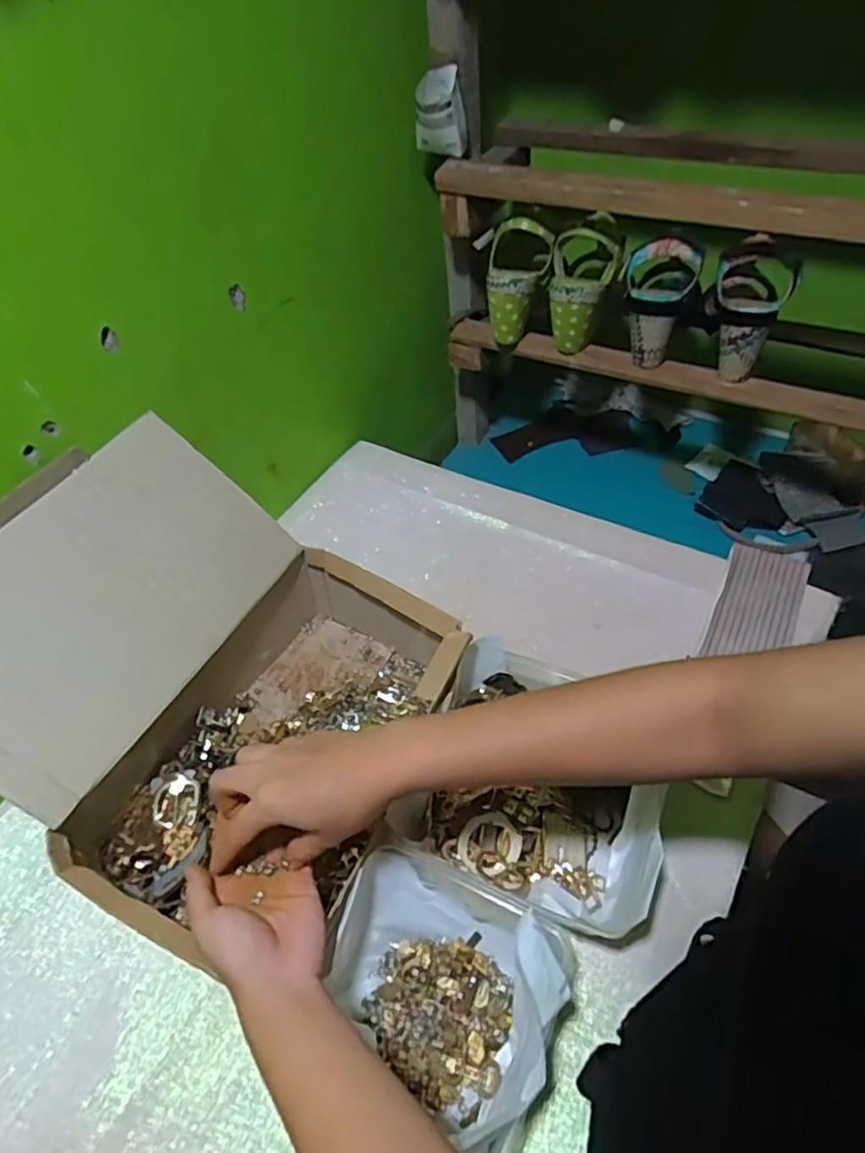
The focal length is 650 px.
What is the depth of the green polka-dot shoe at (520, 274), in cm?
81.5
